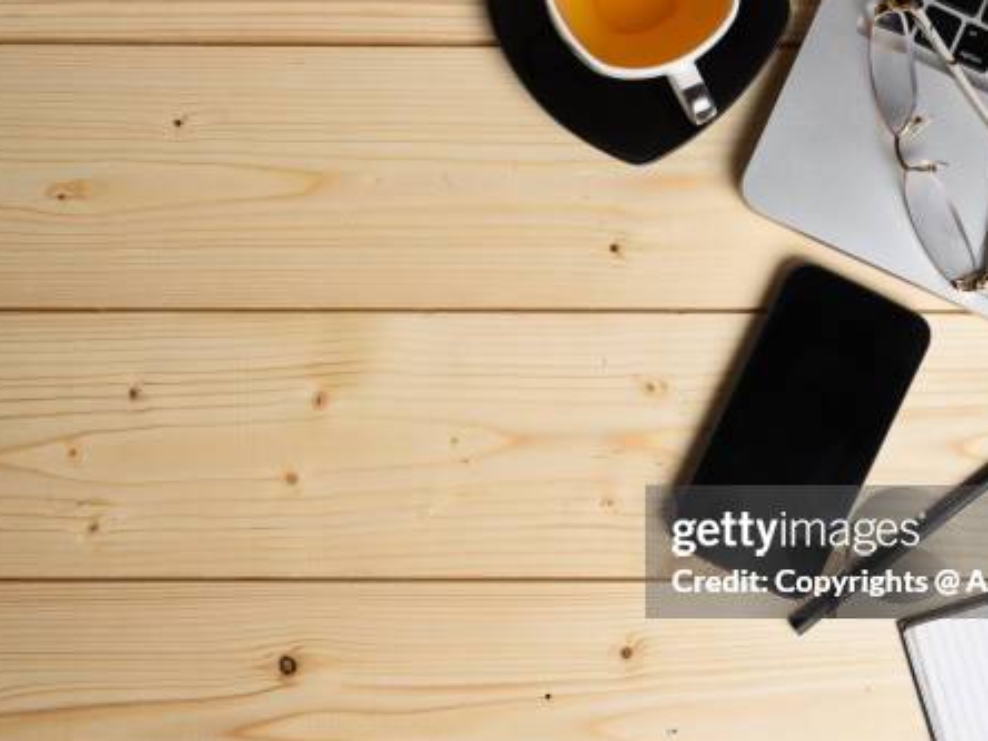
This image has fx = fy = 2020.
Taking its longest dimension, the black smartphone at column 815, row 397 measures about 13.5 centimeters.
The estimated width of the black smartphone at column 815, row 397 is 6.8 centimeters.
